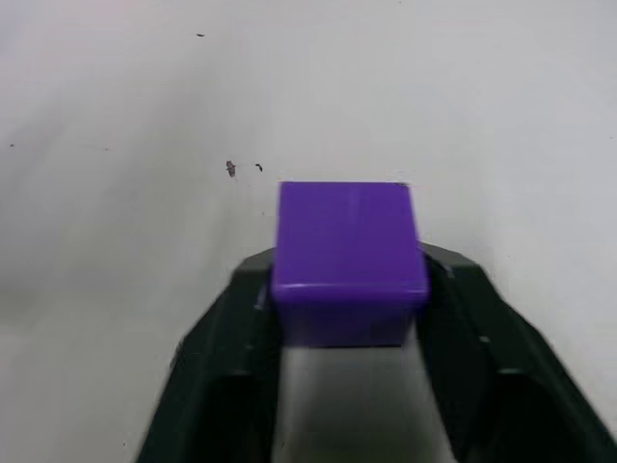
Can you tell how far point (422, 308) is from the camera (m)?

~0.074 m

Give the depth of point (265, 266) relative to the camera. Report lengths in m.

~0.079 m

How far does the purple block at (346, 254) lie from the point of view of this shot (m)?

~0.074 m

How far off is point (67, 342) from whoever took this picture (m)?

~0.090 m

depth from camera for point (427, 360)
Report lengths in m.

~0.080 m

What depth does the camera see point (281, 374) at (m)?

~0.083 m

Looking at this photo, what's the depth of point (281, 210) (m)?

~0.080 m

